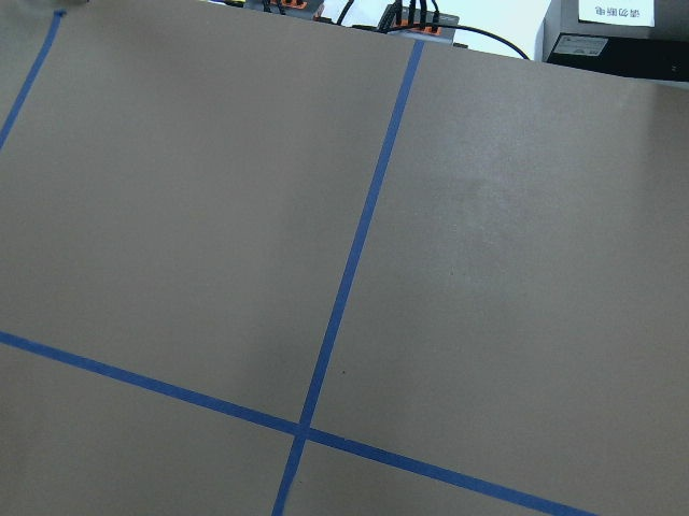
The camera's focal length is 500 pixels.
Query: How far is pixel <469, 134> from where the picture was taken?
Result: The z-distance from the camera to pixel <469, 134> is 48.1 centimetres.
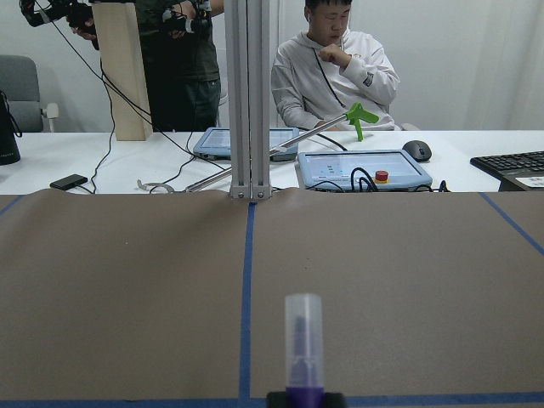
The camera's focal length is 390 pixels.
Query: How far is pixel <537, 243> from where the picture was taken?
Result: The z-distance from the camera to pixel <537, 243> is 54.5 centimetres.
